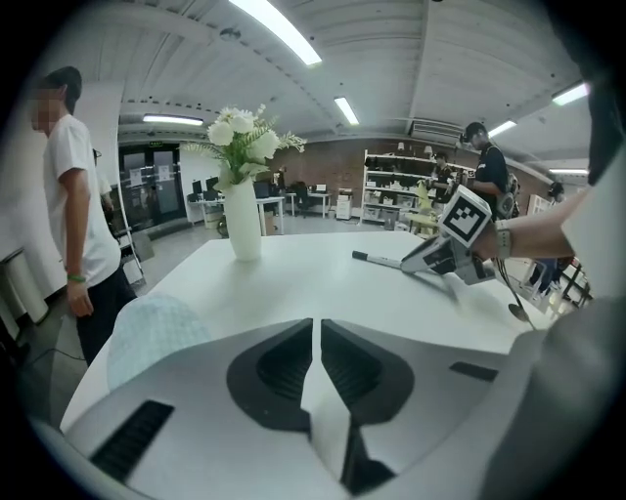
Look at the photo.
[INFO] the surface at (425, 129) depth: 2.4 m
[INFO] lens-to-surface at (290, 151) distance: 4.5 m
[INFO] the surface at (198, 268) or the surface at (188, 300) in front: The surface at (188, 300)
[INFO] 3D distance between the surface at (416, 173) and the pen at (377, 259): 4.0 m
